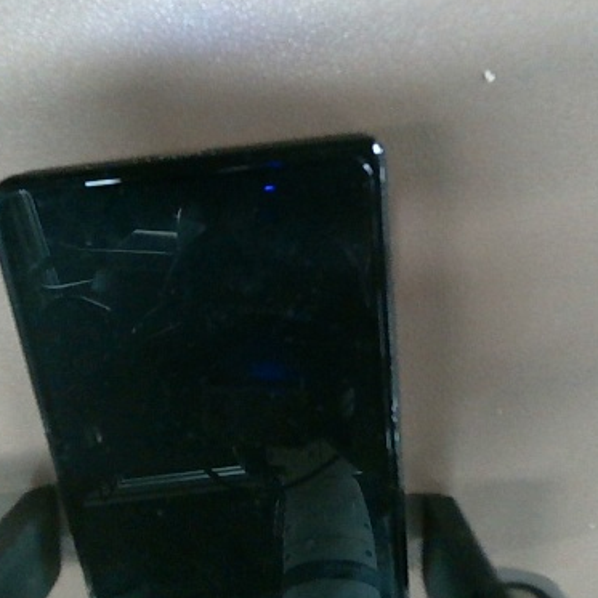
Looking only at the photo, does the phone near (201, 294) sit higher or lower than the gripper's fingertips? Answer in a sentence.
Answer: The phone near (201, 294) is higher in the photo.
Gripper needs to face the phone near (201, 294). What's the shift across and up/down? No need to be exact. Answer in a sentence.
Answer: Aligning the claw with the phone in the end effector's frame takes 5 mm to the left and 64 mm up.
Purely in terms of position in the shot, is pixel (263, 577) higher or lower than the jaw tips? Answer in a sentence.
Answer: Pixel (263, 577) is lower in the shot.
